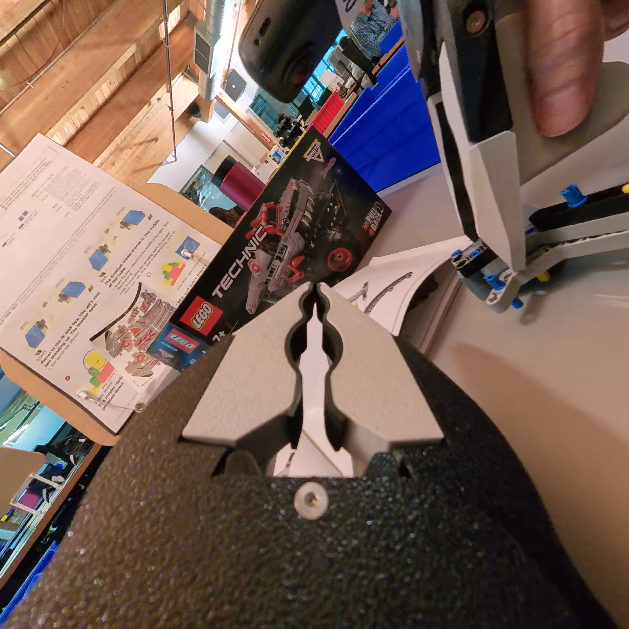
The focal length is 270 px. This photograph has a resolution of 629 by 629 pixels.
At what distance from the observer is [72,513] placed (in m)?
1.429

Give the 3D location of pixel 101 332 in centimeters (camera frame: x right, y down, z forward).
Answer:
(-28.7, 2.5, 36.6)

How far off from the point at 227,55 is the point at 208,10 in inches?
46.92

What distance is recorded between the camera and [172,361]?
1.031 ft

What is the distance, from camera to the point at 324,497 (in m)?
0.051

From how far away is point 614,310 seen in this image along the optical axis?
0.118 m

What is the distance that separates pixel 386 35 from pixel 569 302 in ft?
11.428

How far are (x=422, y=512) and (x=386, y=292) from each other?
0.540 ft

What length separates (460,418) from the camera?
0.228 feet

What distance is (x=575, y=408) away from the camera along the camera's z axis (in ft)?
0.358

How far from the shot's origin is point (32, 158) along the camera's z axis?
1.446 feet

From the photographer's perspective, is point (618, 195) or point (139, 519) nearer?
point (139, 519)

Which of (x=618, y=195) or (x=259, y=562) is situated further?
(x=618, y=195)

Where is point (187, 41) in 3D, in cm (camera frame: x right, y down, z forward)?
(-208.7, -451.3, 448.1)

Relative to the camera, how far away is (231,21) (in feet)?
14.056

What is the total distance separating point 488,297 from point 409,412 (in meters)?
0.105

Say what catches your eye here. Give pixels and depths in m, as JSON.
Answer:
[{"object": "grey desk", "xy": [516, 393], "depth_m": 0.128}, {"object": "partly built model", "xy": [558, 242], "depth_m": 0.128}, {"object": "open booklet", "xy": [403, 292], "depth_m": 0.185}]

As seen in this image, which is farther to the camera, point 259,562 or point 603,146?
point 603,146
